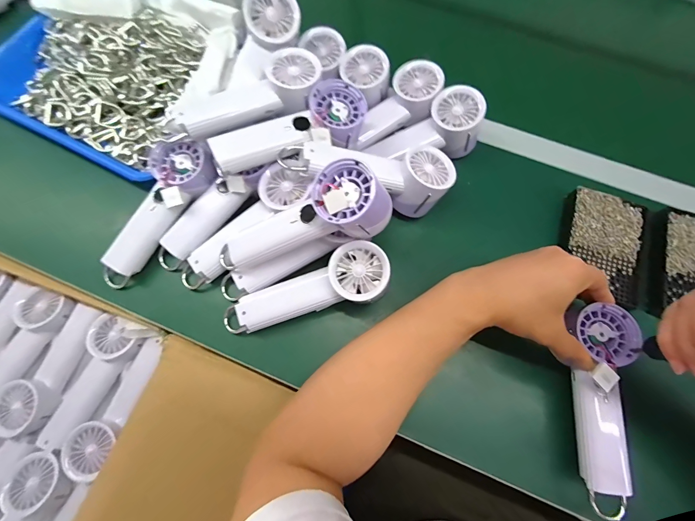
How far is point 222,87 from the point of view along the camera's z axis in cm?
43.2

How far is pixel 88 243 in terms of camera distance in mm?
461

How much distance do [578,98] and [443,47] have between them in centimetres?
34.4

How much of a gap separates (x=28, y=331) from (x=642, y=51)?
1312 millimetres

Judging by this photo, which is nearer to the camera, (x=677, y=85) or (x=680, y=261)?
(x=680, y=261)

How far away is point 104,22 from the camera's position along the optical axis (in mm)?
510

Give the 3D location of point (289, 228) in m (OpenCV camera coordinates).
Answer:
(-0.062, -0.034, 0.364)

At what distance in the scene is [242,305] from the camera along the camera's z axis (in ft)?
1.22

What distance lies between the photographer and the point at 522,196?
0.43 m

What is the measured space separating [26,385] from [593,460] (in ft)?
2.08

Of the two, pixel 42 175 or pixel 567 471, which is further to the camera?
pixel 42 175

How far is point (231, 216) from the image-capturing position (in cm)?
40.9

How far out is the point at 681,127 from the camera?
0.65 meters

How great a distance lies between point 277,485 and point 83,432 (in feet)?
0.92

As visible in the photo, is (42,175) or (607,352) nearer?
(607,352)

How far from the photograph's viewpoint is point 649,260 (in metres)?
0.39

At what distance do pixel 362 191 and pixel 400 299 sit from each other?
0.510 ft

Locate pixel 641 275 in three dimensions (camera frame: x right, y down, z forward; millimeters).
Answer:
(350, 18, 382)

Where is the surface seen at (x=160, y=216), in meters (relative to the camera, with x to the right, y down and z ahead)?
(-0.219, -0.050, 0.400)

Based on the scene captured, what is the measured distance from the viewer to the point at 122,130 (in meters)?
0.47

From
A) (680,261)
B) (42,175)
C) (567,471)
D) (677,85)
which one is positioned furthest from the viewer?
(677,85)

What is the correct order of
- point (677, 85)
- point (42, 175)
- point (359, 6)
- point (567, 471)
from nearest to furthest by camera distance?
point (567, 471), point (42, 175), point (677, 85), point (359, 6)

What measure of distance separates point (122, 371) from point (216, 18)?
1.573 ft
